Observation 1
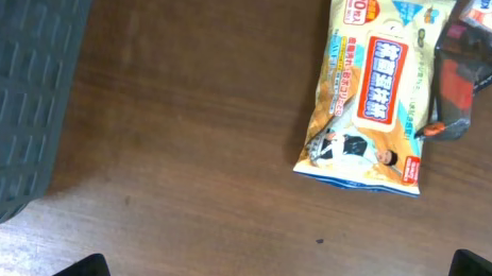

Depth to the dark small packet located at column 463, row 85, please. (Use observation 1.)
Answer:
0.336 m
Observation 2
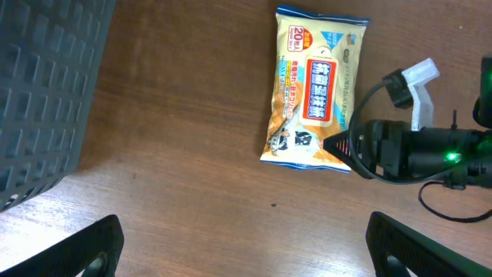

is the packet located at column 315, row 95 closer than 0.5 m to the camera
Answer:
Yes
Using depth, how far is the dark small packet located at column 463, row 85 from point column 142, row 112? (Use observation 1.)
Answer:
0.342 m
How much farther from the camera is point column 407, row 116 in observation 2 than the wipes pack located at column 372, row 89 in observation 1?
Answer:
0.051 m
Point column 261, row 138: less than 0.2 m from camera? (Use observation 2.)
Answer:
No
